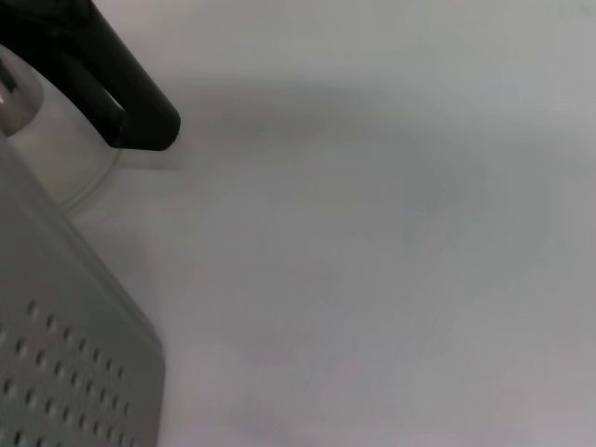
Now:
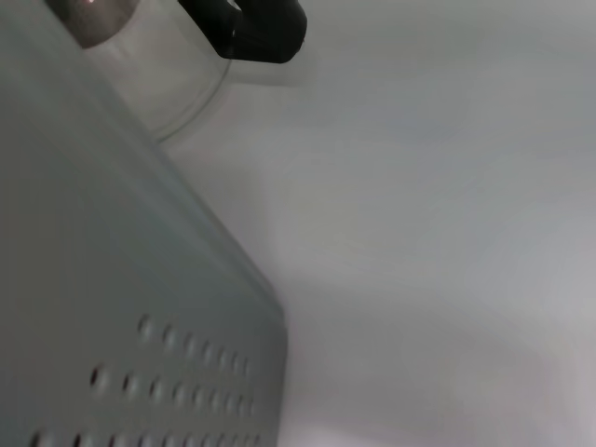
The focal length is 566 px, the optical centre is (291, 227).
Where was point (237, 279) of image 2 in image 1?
[113, 301]
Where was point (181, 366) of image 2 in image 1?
[62, 350]
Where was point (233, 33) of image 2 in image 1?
[120, 128]
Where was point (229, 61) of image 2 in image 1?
[119, 151]
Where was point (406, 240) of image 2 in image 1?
[262, 283]
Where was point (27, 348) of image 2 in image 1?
out of view
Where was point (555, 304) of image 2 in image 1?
[372, 322]
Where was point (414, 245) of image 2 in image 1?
[269, 286]
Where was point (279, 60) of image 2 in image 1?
[158, 148]
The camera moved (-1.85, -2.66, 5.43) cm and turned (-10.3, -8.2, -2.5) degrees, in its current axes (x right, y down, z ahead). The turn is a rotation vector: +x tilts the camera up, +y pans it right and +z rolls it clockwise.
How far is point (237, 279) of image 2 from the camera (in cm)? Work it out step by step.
In image 1: (113, 301)
Lens distortion: small
Without the rotation = (113, 301) rotated by (10.3, 8.2, 2.5) degrees = (199, 192)
Parallax in y = 192 - 279 = -87 px
Pixels from centre = 192 - 227 = -35 px
Depth = (focal length * move down - pixels from centre * move ahead) / parallax = (566 * (-2.66) - (-35) * 5.43) / (-87) = (-1505.56 - (-190.05)) / (-87) = -1315.51 / (-87) = 15.1 cm
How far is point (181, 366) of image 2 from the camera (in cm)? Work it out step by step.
In image 1: (62, 350)
Lens distortion: small
Without the rotation = (62, 350) rotated by (10.3, 8.2, 2.5) degrees = (153, 235)
Parallax in y = 235 - 366 = -131 px
Pixels from centre = 235 - 227 = 8 px
Depth = (focal length * move down - pixels from centre * move ahead) / parallax = (566 * (-2.66) - 8 * 5.43) / (-131) = (-1505.56 - 43.44) / (-131) = -1549 / (-131) = 11.8 cm
